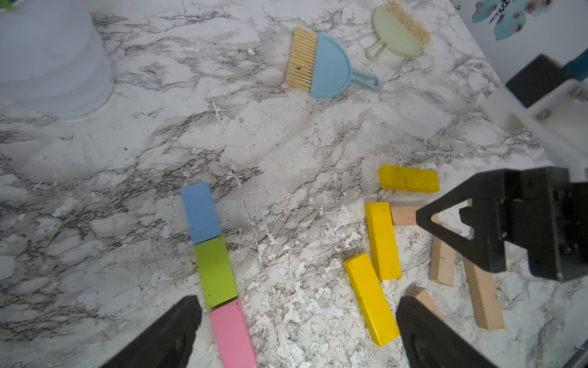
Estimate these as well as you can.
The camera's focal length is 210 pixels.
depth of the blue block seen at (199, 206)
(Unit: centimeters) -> 22.5 centimeters.
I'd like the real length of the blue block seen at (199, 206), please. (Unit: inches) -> 2.3 inches.
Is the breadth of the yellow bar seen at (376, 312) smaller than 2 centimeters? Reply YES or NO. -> NO.
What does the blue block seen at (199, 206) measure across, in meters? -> 0.030 meters.
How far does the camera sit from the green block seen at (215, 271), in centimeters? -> 21.2 centimeters.
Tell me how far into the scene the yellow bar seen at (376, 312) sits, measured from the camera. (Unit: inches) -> 9.3 inches.
